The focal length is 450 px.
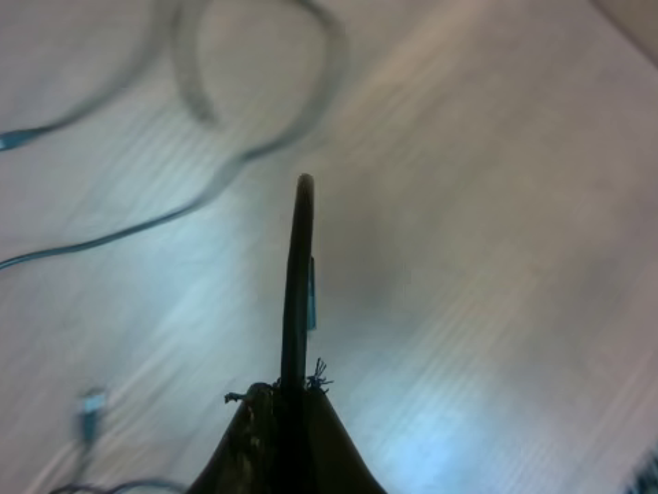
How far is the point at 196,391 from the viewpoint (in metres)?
0.362

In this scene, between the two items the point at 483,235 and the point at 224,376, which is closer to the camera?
the point at 224,376

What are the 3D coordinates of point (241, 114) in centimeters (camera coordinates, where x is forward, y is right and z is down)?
(36.4, -7.3, -11.0)

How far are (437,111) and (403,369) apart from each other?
0.743ft

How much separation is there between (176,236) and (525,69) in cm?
33.9

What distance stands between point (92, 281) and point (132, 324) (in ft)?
0.154

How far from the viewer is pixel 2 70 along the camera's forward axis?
33.1cm

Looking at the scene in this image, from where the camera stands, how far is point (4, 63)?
331mm

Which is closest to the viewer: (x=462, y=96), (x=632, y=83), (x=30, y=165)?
(x=30, y=165)

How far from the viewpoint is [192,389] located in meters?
0.362

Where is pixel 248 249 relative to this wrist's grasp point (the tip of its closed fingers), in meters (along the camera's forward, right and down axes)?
(0.273, -0.060, -0.033)

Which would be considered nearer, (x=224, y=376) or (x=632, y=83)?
(x=224, y=376)

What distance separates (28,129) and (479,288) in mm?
399

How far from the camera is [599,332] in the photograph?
0.424 meters

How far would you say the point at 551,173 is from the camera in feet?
1.355

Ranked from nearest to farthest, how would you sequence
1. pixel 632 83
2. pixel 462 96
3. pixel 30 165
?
pixel 30 165
pixel 462 96
pixel 632 83

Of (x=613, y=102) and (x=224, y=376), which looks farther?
(x=613, y=102)

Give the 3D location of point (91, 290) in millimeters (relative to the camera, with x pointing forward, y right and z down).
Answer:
(346, -193, 35)

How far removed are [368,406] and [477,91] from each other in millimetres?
292

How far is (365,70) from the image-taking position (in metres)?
0.381

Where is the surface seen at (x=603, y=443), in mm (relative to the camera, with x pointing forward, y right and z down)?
(427, 253, 182)

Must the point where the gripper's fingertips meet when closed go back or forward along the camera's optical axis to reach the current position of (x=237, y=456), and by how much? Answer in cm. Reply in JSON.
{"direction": "back", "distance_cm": 3.3}

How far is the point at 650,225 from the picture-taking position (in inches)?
16.95

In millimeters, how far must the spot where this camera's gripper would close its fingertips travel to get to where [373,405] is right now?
315

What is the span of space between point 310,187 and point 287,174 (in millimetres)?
22

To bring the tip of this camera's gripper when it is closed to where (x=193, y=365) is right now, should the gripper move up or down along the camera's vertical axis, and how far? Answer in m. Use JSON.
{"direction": "down", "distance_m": 0.064}

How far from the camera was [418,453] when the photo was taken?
39.7 centimetres
